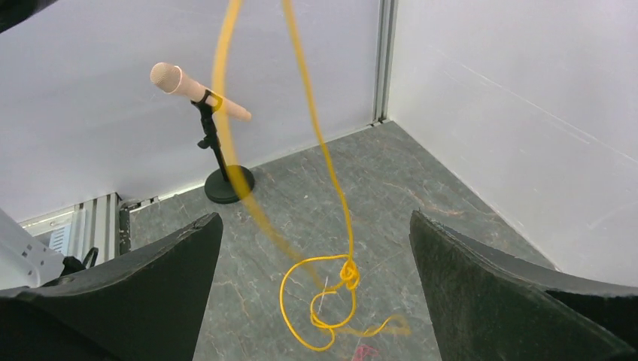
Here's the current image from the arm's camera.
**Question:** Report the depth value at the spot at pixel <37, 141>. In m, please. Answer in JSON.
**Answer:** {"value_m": 0.63}

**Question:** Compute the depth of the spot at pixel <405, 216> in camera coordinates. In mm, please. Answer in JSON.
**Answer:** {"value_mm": 668}

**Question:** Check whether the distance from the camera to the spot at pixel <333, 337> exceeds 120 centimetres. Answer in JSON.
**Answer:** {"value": false}

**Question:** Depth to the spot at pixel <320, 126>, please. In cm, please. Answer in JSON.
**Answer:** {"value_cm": 90}

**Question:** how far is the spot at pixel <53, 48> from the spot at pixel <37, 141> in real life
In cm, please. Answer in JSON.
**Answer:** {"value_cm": 19}

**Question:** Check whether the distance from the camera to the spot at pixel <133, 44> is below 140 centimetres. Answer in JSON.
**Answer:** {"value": true}

